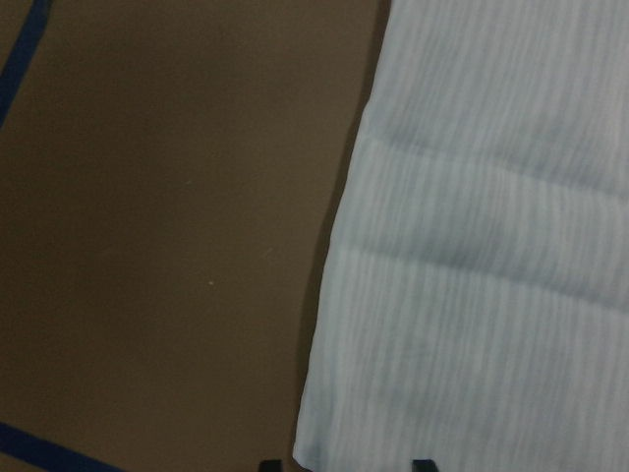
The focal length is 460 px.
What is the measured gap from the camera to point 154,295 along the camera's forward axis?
0.174 m

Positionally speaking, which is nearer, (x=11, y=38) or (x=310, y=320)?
(x=310, y=320)

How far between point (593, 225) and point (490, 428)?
0.083 meters

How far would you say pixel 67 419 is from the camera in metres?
0.169

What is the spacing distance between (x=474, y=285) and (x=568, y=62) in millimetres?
96

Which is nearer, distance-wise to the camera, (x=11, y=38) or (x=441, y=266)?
(x=441, y=266)

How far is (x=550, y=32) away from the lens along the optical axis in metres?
0.181

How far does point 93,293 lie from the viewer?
0.175 m

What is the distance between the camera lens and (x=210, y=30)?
0.189m

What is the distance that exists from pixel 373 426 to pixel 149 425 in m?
0.082

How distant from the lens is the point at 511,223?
0.171 meters

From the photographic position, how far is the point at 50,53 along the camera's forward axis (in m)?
0.190

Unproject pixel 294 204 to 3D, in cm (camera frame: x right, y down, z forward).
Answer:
(-0.8, -1.3, 17.7)

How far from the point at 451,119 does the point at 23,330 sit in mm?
184

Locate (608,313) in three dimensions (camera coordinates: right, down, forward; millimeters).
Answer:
(107, 27, 165)

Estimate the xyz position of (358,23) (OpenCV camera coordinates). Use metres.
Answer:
(0.018, -0.088, 0.186)

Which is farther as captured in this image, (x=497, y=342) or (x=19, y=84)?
(x=19, y=84)

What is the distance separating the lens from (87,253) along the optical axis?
17.7 centimetres

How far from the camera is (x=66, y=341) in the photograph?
17.3 cm

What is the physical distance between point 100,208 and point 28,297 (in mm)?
43

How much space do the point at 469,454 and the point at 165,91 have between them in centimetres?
18.0
